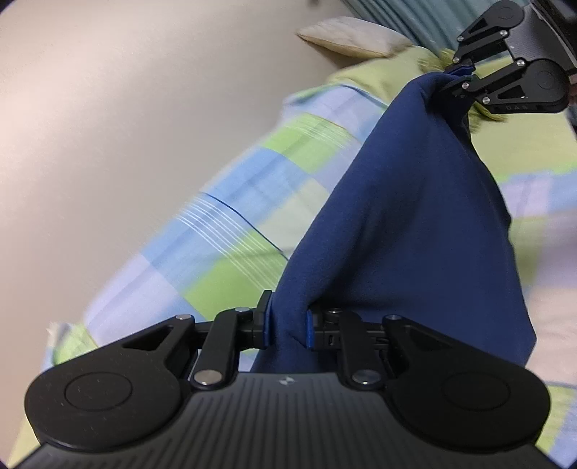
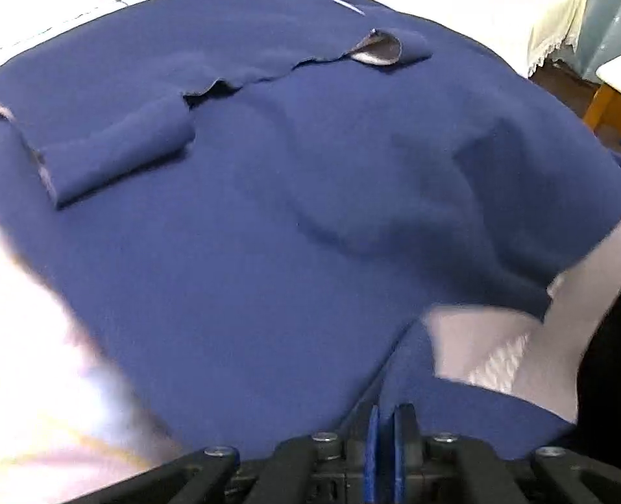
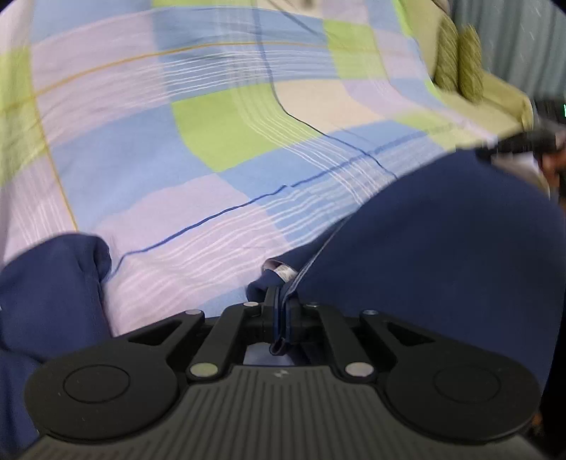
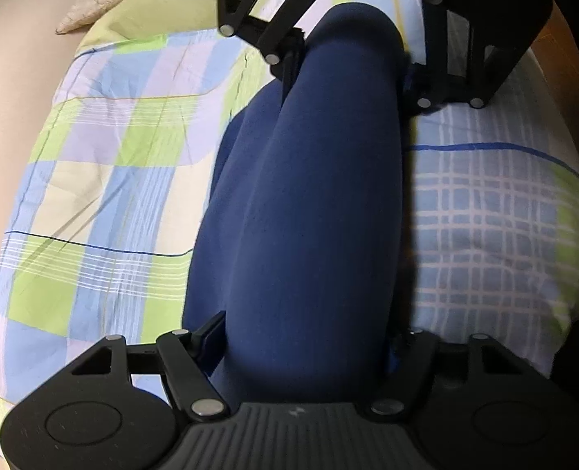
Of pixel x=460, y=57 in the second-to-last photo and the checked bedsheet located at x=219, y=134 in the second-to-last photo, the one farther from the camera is pixel x=460, y=57 in the second-to-last photo.
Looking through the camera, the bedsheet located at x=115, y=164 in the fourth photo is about 53 centimetres away.
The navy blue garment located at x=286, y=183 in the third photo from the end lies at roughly 26 centimetres from the camera.
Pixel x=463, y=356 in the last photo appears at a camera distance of 8 centimetres.
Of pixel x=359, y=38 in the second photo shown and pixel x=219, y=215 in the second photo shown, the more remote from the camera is pixel x=359, y=38 in the second photo shown.
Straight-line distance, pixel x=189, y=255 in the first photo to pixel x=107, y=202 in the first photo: 36 centimetres.
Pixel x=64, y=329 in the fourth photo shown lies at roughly 41 centimetres from the camera.
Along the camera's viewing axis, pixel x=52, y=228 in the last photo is 46 centimetres out.
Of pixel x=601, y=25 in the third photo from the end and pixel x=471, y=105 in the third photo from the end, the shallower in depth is pixel x=471, y=105 in the third photo from the end.
